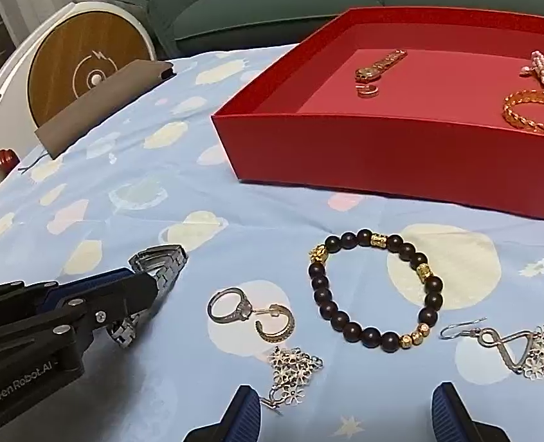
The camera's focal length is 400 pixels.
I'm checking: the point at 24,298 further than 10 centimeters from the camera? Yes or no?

yes

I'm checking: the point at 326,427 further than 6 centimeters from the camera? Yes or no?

yes

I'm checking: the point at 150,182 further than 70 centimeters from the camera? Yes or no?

no

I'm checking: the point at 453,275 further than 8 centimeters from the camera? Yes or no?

yes

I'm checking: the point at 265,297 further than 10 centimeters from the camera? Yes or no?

yes

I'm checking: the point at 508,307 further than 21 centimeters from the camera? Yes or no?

no

